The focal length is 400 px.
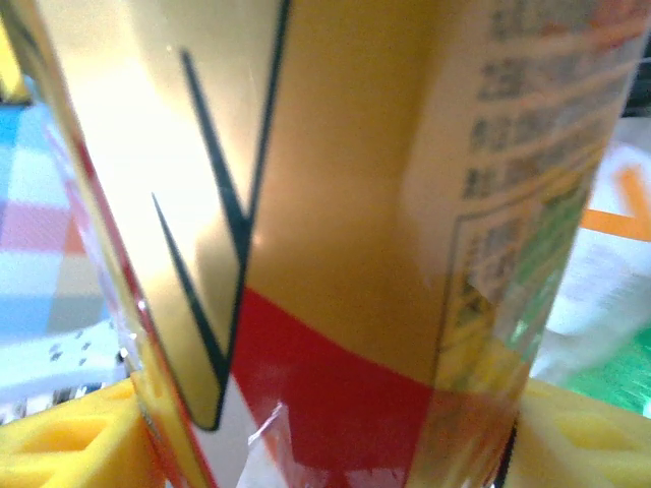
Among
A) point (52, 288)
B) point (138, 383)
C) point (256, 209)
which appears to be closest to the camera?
point (256, 209)

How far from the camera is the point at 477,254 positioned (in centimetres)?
5.7

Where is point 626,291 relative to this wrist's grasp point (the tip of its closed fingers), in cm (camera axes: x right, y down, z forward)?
(16.5, -1.0, 12.2)

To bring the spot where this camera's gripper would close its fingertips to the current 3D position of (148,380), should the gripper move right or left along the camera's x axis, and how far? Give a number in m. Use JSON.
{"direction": "left", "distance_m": 0.031}

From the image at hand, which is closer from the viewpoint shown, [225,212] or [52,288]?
[225,212]

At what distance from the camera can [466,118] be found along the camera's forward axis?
0.161 ft

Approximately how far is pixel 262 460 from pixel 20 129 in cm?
70.0

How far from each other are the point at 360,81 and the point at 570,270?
21.6 cm

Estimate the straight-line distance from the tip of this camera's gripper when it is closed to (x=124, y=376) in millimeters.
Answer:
445

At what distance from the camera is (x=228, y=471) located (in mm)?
65

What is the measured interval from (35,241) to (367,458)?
767 mm

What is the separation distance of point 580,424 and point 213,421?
0.061 m

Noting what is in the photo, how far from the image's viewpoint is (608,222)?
20.4cm

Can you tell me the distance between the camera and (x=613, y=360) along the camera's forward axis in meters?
0.213

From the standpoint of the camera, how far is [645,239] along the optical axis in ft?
0.652

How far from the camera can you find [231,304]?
0.054 metres

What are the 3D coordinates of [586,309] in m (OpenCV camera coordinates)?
(0.148, 0.036, 0.221)

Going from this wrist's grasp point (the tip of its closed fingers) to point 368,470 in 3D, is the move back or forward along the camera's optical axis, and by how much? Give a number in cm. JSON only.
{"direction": "back", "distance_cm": 3.0}

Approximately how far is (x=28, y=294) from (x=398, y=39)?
2.729ft

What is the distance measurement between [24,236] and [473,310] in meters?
0.773

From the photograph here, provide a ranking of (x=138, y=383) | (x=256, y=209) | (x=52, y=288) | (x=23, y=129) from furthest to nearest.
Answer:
(x=52, y=288)
(x=23, y=129)
(x=138, y=383)
(x=256, y=209)

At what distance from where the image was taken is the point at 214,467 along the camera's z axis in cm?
6.5

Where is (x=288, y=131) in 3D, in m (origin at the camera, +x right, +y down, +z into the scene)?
(-0.004, -0.013, 0.047)

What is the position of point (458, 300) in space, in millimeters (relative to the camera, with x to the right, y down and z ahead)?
(20, 8, 59)

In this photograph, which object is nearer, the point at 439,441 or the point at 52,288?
the point at 439,441

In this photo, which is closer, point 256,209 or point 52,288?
point 256,209

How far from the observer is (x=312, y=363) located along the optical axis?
0.185 ft
